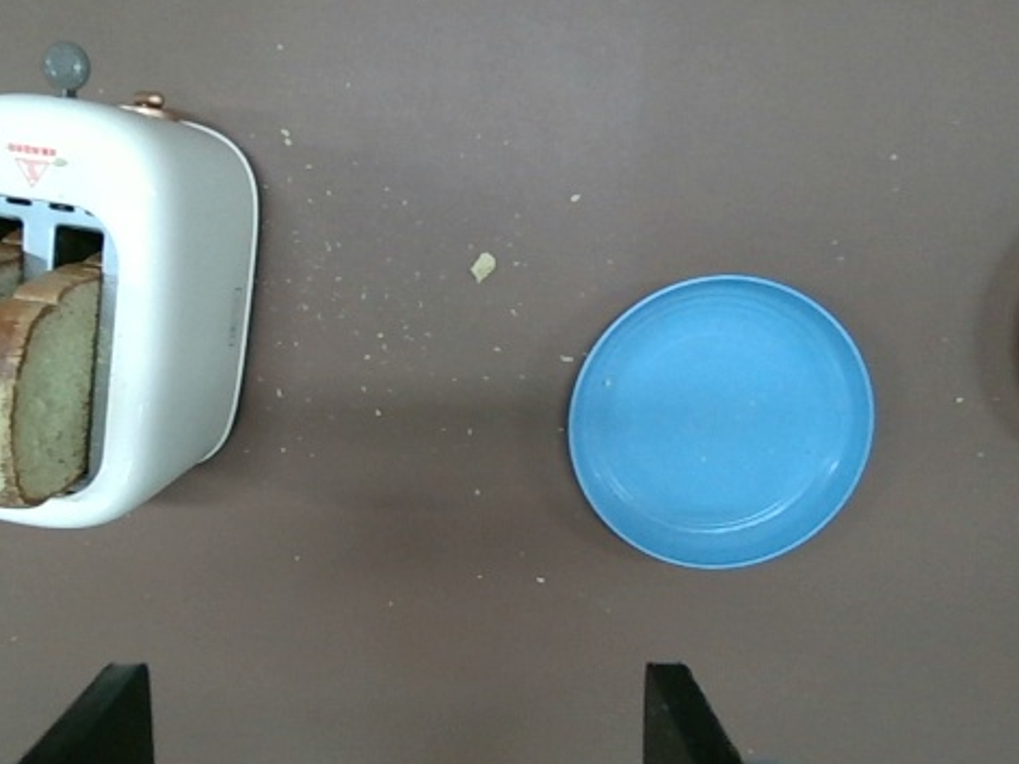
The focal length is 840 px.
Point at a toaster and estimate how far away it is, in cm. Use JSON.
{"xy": [139, 187], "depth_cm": 40.9}
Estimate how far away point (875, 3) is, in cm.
52.4
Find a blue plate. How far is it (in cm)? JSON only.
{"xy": [721, 403], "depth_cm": 56.6}
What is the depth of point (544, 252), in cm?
56.1
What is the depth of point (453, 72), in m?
0.54
